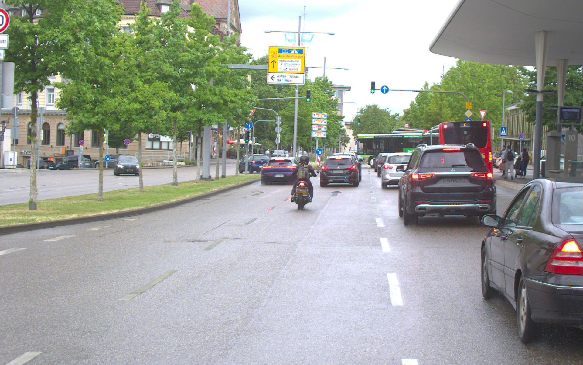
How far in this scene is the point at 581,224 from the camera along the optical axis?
9.28m

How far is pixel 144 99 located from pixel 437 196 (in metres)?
13.8

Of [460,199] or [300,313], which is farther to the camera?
[460,199]

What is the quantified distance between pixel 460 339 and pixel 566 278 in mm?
1727

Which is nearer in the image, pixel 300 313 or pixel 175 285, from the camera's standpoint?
pixel 300 313

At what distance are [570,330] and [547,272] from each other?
1.52ft

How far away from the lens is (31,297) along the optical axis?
11.8 meters

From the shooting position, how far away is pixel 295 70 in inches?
2070

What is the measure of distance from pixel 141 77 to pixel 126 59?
5.74 feet

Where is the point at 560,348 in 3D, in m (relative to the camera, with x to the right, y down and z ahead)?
(2.16, 1.34, 8.30)

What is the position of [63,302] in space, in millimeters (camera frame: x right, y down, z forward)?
(-2466, 1342, 11370)

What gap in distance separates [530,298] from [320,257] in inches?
314

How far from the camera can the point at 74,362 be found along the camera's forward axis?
8.15 m

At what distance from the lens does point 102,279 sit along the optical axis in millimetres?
13492

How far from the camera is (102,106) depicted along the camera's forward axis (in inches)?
1257

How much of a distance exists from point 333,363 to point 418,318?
2.26 m

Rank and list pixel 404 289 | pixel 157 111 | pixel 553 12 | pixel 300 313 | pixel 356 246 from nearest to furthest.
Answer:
1. pixel 300 313
2. pixel 404 289
3. pixel 356 246
4. pixel 157 111
5. pixel 553 12

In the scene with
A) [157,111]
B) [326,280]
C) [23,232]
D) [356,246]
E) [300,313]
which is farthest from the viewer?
[157,111]

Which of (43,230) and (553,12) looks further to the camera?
(553,12)

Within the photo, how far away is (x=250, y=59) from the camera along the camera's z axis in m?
55.8

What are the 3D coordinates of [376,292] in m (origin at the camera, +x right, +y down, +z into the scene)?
(1.03, 1.33, 12.28)

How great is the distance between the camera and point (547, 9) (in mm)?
41414

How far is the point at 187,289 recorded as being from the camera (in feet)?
41.3
